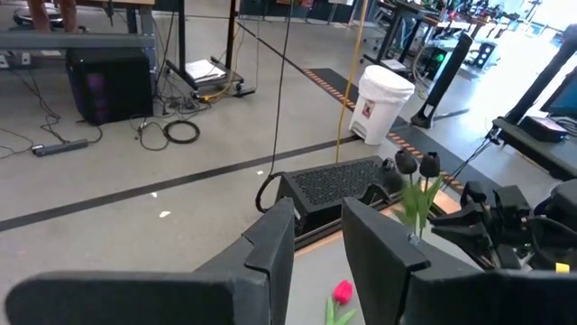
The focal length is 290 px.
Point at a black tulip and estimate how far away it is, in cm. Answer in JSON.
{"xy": [406, 162], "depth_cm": 52.6}
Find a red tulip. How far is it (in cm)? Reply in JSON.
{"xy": [343, 290], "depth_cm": 59.2}
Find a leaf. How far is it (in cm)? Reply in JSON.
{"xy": [329, 301], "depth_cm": 58.9}
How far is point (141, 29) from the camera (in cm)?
223.6
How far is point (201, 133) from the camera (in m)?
2.305
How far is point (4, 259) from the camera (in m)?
1.291
